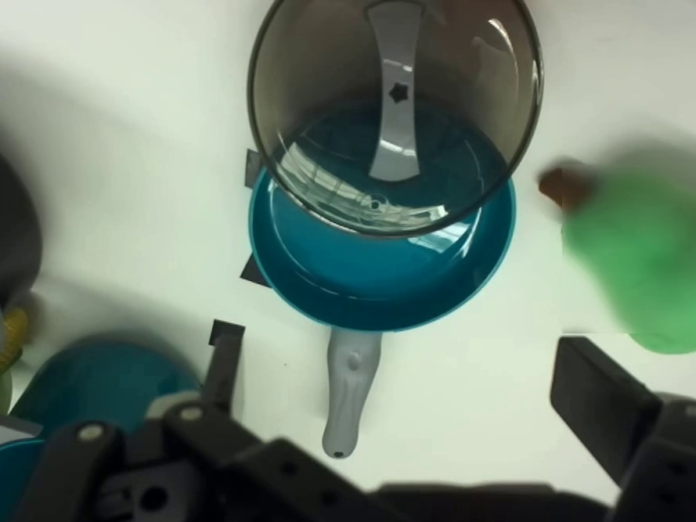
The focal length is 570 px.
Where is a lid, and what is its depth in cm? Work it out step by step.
Pixel: (454, 59)
Edges: (250, 118), (535, 118)
Size in the image = 535 − 250 = 285 px
Actual size ≈ 10.9 cm
Depth = focal length × actual size ÷ size in the image = 570 × 10.9 ÷ 285 = 21.8 cm
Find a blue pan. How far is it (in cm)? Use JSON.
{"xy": [373, 286], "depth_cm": 28.6}
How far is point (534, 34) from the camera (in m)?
0.21
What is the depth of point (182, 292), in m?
0.30
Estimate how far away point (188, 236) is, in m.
0.28
